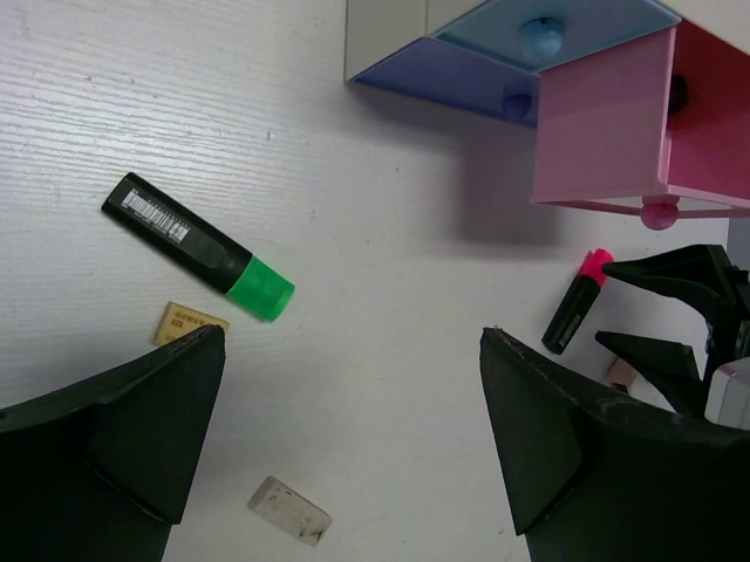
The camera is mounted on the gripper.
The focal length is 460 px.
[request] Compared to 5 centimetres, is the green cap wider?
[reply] No
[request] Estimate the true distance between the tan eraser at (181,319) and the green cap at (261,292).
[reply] About 4.4 centimetres
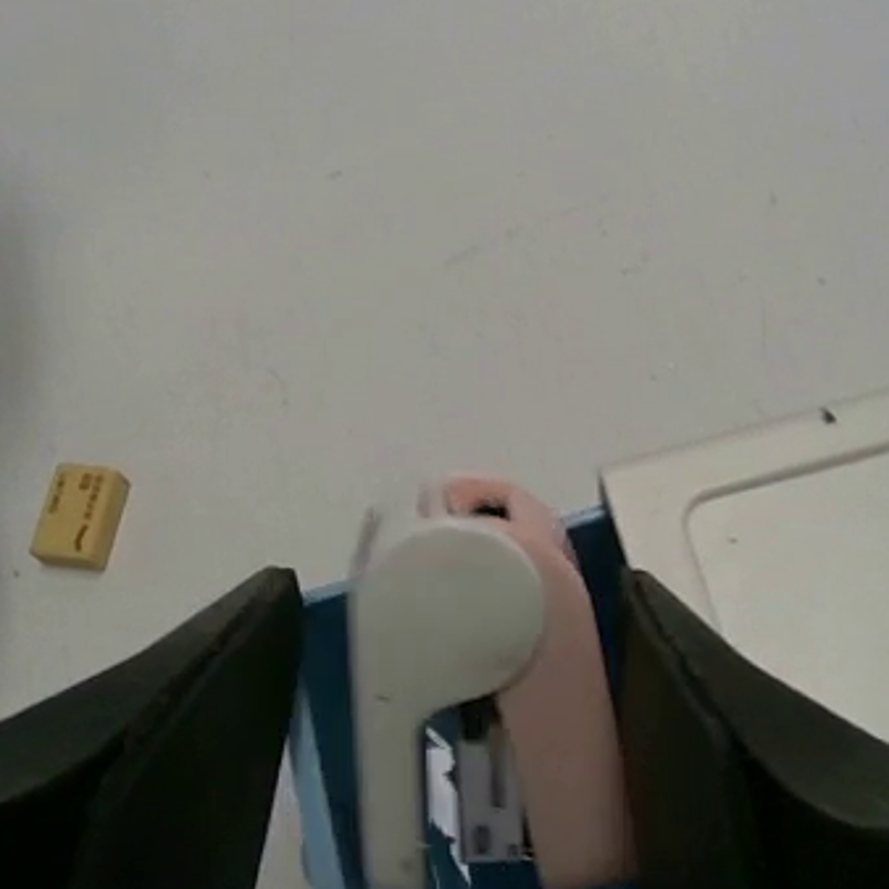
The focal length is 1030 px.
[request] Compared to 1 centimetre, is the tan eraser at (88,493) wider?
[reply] Yes
